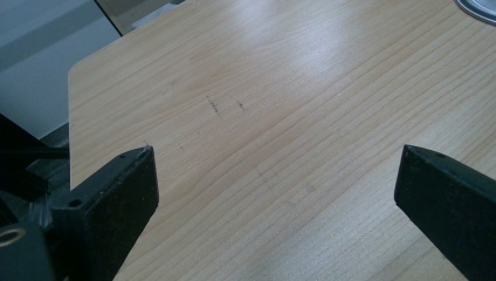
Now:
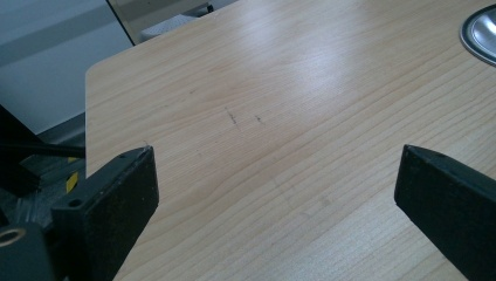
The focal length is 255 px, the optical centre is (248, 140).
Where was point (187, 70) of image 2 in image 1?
[168, 61]
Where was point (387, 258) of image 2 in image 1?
[376, 243]
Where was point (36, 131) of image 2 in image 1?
[39, 136]
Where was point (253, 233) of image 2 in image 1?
[236, 226]
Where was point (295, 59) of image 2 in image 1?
[278, 37]
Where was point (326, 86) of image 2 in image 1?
[311, 63]
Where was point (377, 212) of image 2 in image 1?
[365, 195]
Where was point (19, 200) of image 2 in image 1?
[30, 205]
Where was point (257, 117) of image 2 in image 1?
[240, 103]
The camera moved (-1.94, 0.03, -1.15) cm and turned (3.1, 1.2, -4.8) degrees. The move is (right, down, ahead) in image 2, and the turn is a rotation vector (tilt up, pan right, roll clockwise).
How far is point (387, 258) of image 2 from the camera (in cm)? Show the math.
In image 1: (376, 243)
Lens distortion: small
Without the rotation = (376, 243) rotated by (-3.1, -1.2, 4.8) degrees = (363, 269)
Shift in x = 363 − 387 = -24 px
Pixels from centre = 363 − 248 = 115 px
Depth = (focal length × move right − pixels from centre × move ahead) ÷ shift = (255 × (-1.94) − 115 × (-1.15)) ÷ (-24) = (-494.7 − (-132.25)) ÷ (-24) = -362.45 ÷ (-24) = 15.1 cm
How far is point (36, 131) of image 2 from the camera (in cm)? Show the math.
In image 1: (39, 136)
Lens distortion: small
Without the rotation = (39, 136) rotated by (-3.1, -1.2, 4.8) degrees = (31, 132)
Shift in x = 31 − 36 = -5 px, too small to triangulate
Estimated depth ≈ 126.1 cm
